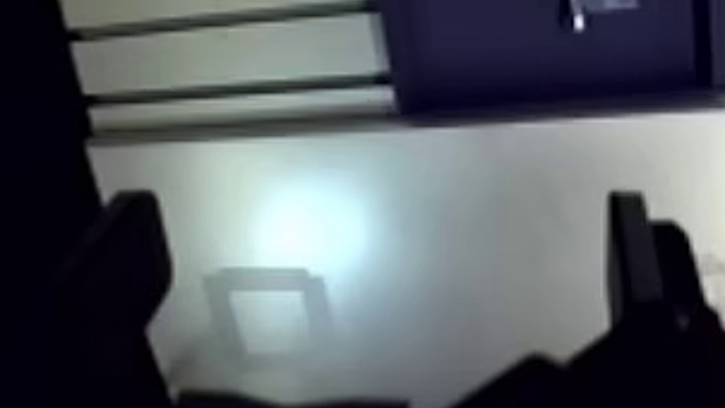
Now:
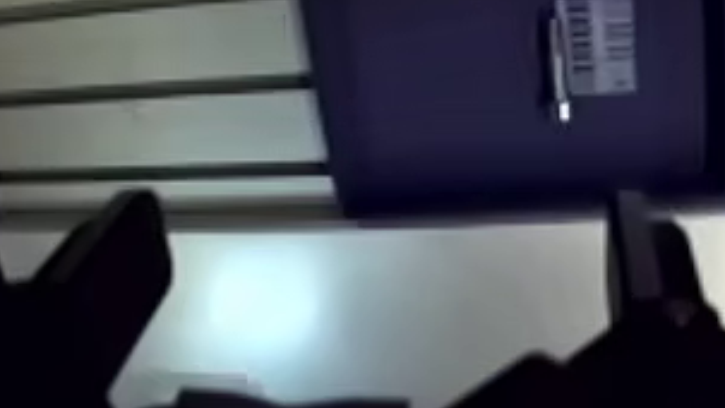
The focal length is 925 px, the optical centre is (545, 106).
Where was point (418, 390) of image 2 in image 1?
[460, 277]
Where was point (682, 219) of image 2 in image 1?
[679, 117]
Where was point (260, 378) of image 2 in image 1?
[323, 273]
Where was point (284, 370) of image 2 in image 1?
[345, 267]
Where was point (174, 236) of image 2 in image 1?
[254, 142]
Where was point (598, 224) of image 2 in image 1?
[610, 122]
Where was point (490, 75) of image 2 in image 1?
out of view
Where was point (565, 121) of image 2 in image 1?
[580, 32]
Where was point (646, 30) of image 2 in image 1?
out of view
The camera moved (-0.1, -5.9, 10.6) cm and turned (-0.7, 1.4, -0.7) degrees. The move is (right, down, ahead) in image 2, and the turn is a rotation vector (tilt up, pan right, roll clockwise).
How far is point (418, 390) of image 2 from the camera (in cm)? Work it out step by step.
Match in image 1: (460, 277)
Lens distortion: too large to triangulate
Depth ≈ 52.8 cm
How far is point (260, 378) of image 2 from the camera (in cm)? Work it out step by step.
Match in image 1: (323, 273)
Lens distortion: too large to triangulate
Depth ≈ 52.8 cm
